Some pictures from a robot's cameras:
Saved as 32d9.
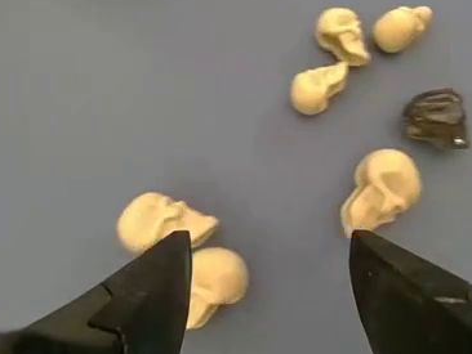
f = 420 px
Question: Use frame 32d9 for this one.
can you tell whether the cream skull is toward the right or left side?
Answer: Right

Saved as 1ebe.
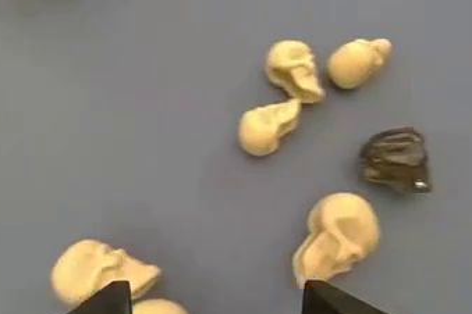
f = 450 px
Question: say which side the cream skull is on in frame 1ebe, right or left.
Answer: Right

